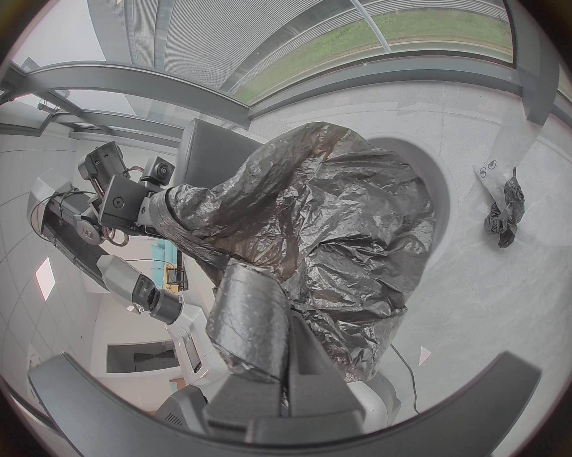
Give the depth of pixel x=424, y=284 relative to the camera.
Around 31.4 centimetres

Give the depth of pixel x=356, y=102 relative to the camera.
Around 46.1 centimetres

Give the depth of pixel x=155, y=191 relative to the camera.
Around 14.5 centimetres

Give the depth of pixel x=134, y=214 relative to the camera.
Around 12.4 centimetres

